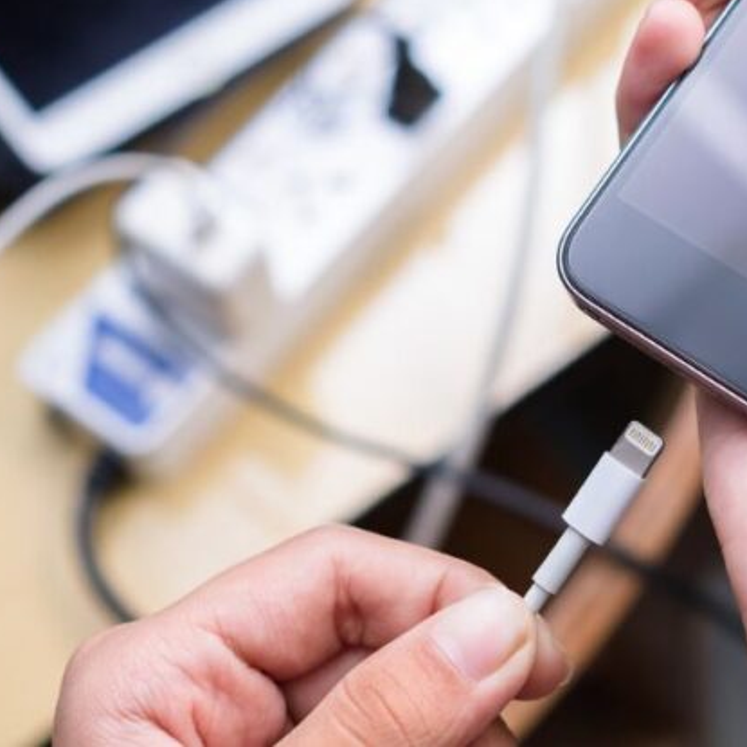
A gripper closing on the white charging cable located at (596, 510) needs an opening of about 0.9 cm.
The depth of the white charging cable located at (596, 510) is 38.4 cm.
